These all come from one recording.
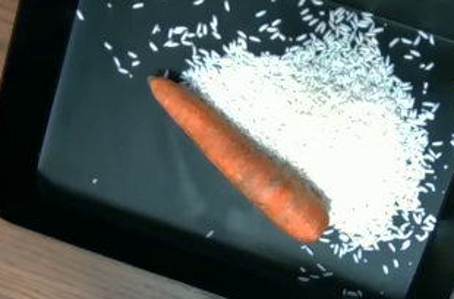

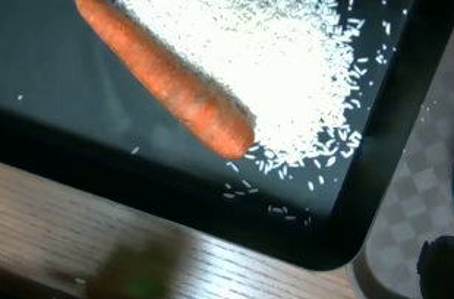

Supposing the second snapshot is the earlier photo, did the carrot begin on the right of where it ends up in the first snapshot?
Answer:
No.
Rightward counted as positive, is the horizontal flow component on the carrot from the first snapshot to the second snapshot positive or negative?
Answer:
Negative.
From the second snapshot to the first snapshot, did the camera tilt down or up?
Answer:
Up.
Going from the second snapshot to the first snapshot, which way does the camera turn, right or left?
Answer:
Left.
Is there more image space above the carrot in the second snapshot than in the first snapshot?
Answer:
No.
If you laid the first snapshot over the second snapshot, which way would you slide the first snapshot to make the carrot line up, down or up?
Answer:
Up.
